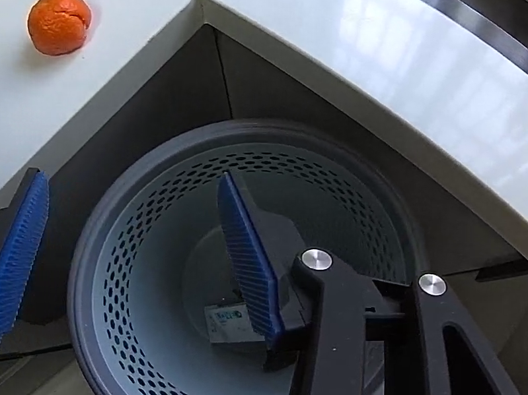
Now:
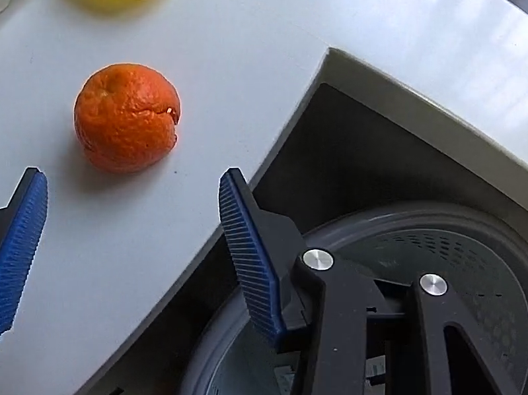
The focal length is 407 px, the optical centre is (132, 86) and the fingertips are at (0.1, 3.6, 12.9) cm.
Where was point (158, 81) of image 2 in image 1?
out of view
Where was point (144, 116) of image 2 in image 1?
[61, 15]
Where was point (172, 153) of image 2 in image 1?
[84, 47]
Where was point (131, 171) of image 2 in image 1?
[55, 53]
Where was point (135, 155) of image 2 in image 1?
[56, 40]
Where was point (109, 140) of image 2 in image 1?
[41, 27]
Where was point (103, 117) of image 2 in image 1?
[39, 14]
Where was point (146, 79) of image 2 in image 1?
out of view
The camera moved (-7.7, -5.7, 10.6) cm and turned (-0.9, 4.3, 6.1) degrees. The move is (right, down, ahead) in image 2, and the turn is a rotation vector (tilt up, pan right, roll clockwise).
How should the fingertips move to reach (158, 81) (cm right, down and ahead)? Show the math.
Match in image 1: out of view, so can't triangulate
Estimated depth: about 16.9 cm
Right of the camera = (x - centre x) * depth / focal length = (158 - 132) * 16.9 / 407 = 1.1 cm
Down from the camera = (y - centre y) * depth / focal length = (81 - 86) * 16.9 / 407 = -0.2 cm
Offset = (right, down, depth) - fingertips = (1.1, -0.2, 16.9) - (0.1, 3.6, 12.9) = (1.0, -3.8, 4.0) cm
Would the fingertips close on that exact spot? no
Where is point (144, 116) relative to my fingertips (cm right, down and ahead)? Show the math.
Match in image 1: (61, 15)
Lens distortion: small
Without the rotation = (61, 15) rotated by (0.9, -4.3, -6.1) degrees = (21, 17)
Disparity in x = 21 - 144 = -123 px
Pixels from centre = 21 - 132 = -111 px
Depth = (focal length * move right - pixels from centre * move ahead) / disparity = (407 * (-7.7) - (-111) * 10.6) / (-123) = (-3133.9 - (-1176.6)) / (-123) = -1957.3 / (-123) = 15.9 cm
Right of the camera = (x - centre x) * depth / focal length = (144 - 132) * 15.9 / 407 = 0.5 cm
Down from the camera = (y - centre y) * depth / focal length = (116 - 86) * 15.9 / 407 = 1.2 cm
Offset = (right, down, depth) - fingertips = (0.5, 1.2, 15.9) - (0.1, 3.6, 12.9) = (0.4, -2.4, 3.0) cm
Would the fingertips close on that exact spot? no
